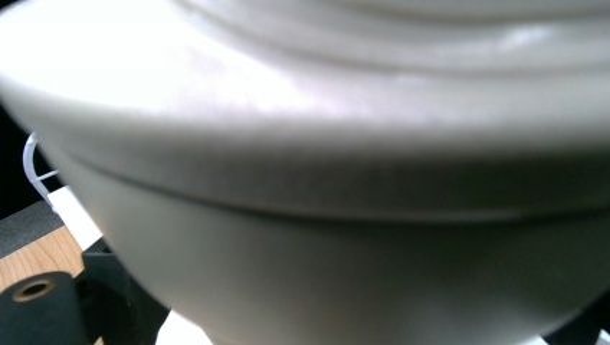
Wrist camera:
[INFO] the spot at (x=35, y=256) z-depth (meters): 0.42
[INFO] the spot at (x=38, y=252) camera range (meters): 0.43
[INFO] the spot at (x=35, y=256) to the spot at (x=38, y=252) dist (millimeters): 7
